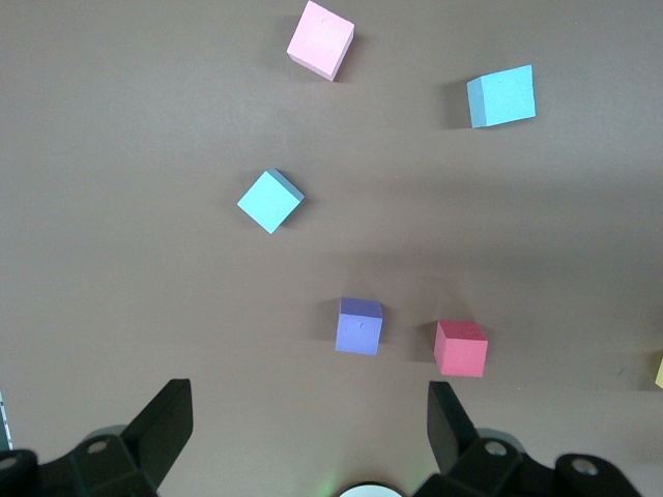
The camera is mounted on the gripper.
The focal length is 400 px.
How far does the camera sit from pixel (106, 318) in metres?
0.650 meters
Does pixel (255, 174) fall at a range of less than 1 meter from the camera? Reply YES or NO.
YES
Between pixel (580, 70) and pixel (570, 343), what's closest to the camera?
pixel (580, 70)
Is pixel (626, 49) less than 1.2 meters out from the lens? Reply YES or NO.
YES
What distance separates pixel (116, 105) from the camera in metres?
0.560 meters
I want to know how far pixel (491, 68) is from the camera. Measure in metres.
0.529 meters
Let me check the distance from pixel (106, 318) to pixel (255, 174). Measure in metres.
0.346 meters
